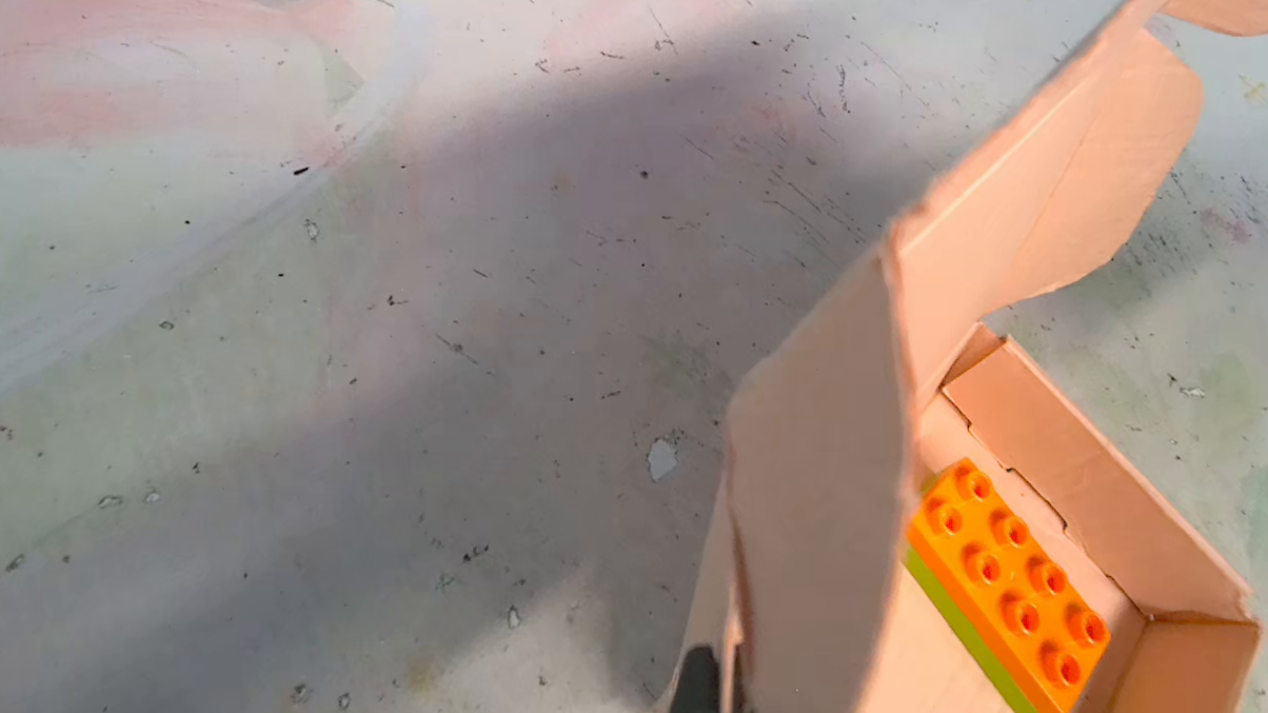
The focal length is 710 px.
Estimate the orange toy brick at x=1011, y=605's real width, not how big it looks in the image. That'd be about 36 mm.
